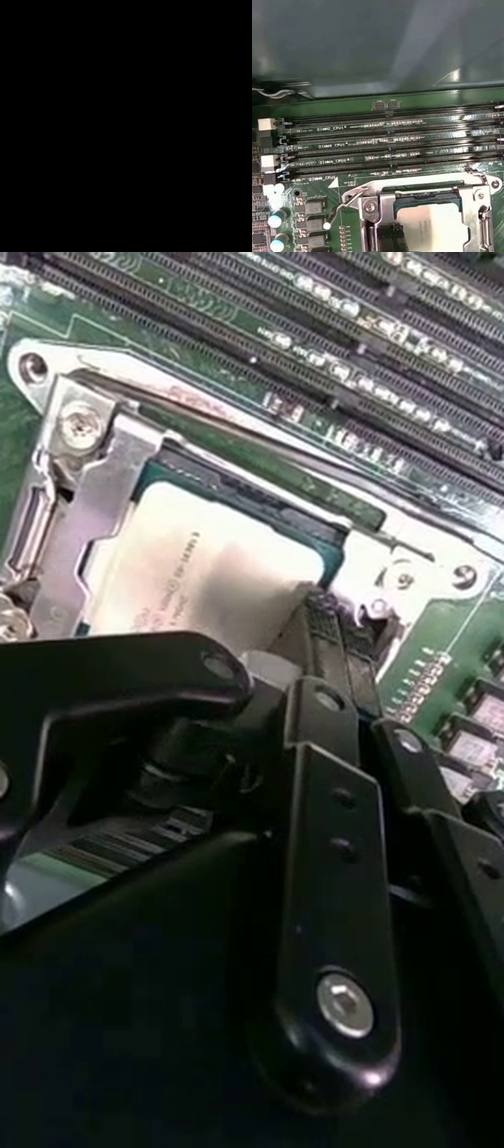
What is the distance between the camera and the open metal-framed socket at pixel x=482, y=219? No need to be exact.
approximately 161 millimetres
Distance of the surface at x=321, y=241 from the lens? No need to be exact.
approximately 155 millimetres
If you measured from the camera, would the cpu at pixel x=435, y=229 or the surface at x=489, y=52 be closer?
the surface at x=489, y=52
